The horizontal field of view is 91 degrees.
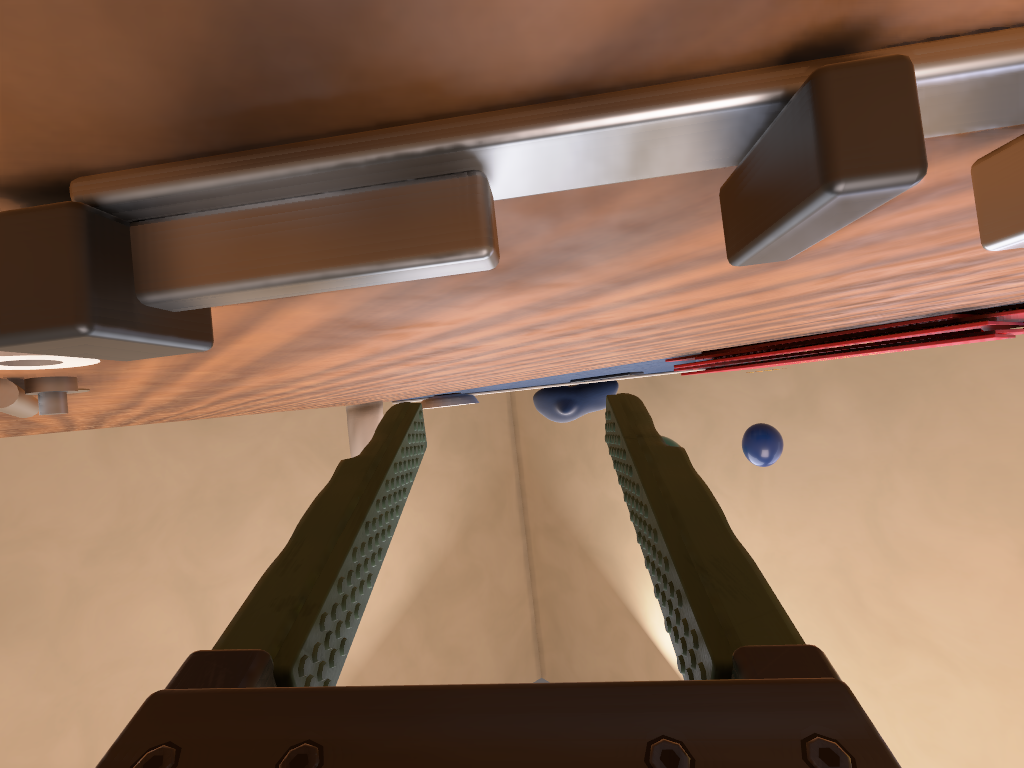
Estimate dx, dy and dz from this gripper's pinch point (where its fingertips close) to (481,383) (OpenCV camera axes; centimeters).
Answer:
(-6.1, -1.3, 81.9)

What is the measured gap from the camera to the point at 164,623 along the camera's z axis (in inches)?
86.15

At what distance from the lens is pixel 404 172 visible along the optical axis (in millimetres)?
75

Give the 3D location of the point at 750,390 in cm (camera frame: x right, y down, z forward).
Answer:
(106.5, 2.9, 222.3)

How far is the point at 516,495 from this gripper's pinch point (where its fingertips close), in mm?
3408

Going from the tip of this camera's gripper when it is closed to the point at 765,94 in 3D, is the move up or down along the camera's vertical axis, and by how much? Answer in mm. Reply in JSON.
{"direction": "up", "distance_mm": 51}

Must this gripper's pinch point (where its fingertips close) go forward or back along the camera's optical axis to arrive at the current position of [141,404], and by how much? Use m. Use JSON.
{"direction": "forward", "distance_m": 0.381}

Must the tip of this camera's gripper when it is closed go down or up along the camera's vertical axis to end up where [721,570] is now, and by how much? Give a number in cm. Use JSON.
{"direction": "down", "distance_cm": 2.0}

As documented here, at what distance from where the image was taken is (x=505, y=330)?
11.38 inches

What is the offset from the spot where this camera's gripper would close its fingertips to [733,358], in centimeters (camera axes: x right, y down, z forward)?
(29.2, -4.6, 49.1)

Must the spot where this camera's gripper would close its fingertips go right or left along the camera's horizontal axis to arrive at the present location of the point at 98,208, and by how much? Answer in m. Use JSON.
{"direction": "left", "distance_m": 0.064}

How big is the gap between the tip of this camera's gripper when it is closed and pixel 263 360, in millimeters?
205

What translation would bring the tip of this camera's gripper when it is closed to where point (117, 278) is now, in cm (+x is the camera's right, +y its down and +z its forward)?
(-6.1, -2.9, -9.1)

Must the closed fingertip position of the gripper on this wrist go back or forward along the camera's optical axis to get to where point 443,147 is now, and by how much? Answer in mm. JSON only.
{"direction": "back", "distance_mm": 98}

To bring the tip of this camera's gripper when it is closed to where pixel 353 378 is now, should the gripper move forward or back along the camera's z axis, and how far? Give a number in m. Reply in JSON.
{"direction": "forward", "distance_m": 0.346}

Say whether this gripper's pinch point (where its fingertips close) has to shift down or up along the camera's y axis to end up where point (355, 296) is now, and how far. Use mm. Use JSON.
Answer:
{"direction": "up", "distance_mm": 42}

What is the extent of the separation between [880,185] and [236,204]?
90 millimetres

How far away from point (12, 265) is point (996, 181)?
16.2cm

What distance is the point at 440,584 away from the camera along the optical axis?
10.009ft

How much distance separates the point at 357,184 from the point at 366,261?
0.012m
